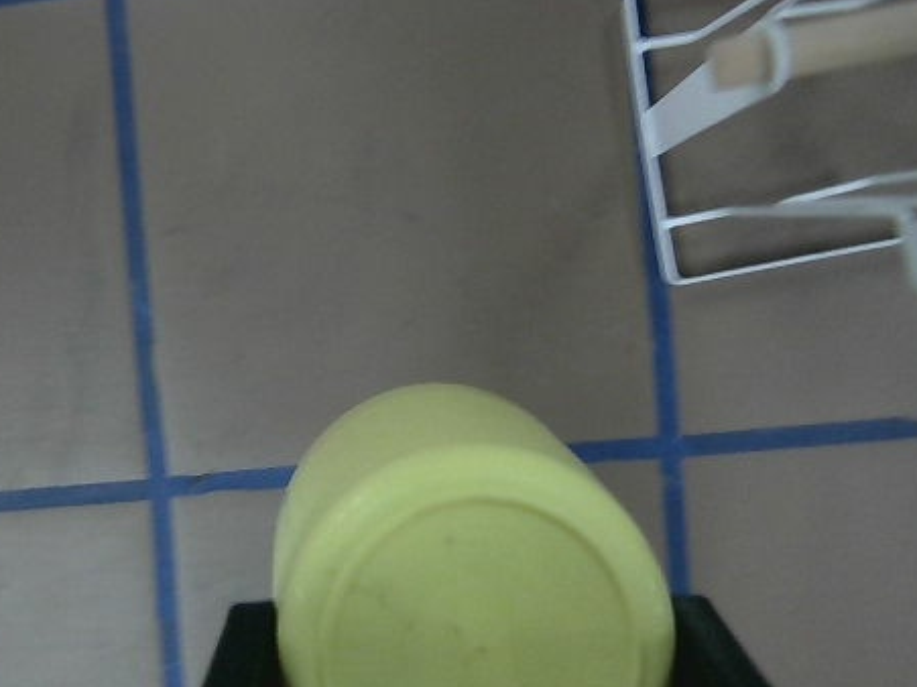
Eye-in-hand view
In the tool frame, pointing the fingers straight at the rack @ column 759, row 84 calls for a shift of 0.08 m to the right and 0.11 m up.
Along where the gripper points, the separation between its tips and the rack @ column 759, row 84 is 0.11 m.
